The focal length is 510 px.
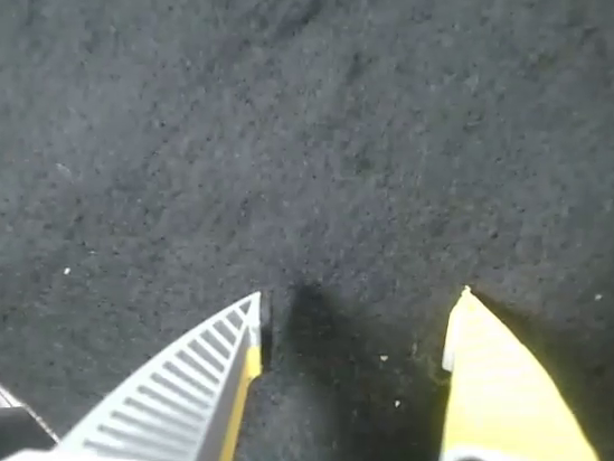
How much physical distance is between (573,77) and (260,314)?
0.086 m

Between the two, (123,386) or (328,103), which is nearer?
(123,386)

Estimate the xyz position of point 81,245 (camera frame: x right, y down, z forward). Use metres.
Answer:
(-0.063, 0.004, 0.142)

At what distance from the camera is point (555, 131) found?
11.3 cm

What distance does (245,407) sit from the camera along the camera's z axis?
13.8cm

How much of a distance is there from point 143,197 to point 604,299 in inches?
4.51

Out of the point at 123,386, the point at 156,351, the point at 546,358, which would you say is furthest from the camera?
the point at 156,351

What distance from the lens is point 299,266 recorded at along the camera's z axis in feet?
0.424

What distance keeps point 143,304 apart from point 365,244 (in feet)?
0.209

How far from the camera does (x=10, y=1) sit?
0.444 feet

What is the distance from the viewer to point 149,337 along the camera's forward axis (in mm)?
141

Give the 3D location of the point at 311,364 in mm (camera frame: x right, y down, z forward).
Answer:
(1, 35, 133)

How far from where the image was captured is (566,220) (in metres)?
0.115

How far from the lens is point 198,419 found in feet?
0.281

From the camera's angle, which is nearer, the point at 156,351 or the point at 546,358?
the point at 546,358

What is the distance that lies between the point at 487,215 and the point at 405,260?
0.021 metres

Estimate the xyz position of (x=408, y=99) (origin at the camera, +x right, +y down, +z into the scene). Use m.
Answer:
(0.024, -0.030, 0.118)

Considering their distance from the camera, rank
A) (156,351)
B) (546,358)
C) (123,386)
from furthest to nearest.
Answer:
1. (156,351)
2. (546,358)
3. (123,386)

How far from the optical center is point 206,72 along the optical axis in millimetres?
127

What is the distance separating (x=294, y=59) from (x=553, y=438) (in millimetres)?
94

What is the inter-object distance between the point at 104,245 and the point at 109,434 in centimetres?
7.0

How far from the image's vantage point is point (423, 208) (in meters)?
0.121

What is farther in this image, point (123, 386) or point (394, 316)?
point (394, 316)
